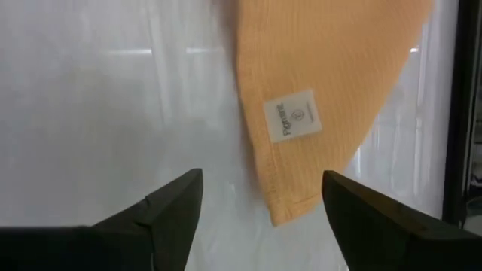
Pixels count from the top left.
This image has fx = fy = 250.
Of the two sideways gaps around the thin orange-tan cloth towel at (324, 48), is the gap to the left border the smaller one? Answer: no
Where would you grab the thin orange-tan cloth towel at (324, 48), its left or right side, to pull it out toward the nearest side edge of the image? Answer: right
